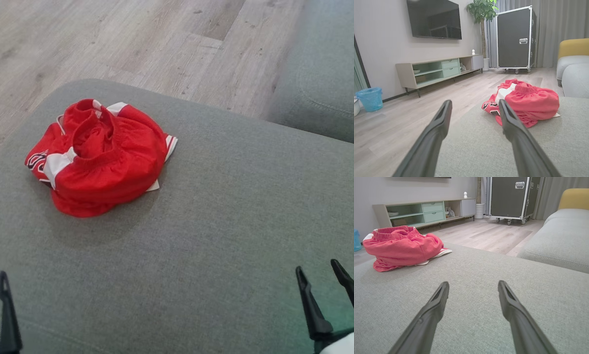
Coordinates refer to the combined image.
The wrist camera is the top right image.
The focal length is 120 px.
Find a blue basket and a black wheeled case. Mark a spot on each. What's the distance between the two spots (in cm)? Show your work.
Blue basket: at (369, 98), depth ≈ 137.0 cm
Black wheeled case: at (515, 38), depth ≈ 254.0 cm
Offset across the image ≈ 244.2 cm
Depth offset = 254.0 − 137.0 = 117.0 cm
Straight-line distance = √(offset across the image² + depth offset²) = √(244.2² + 117.0²) = 270.8 cm
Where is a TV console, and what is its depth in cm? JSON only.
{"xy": [440, 70], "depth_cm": 206.0}
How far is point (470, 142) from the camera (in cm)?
29.0
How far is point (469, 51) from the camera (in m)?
3.28
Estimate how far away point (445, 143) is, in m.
0.30
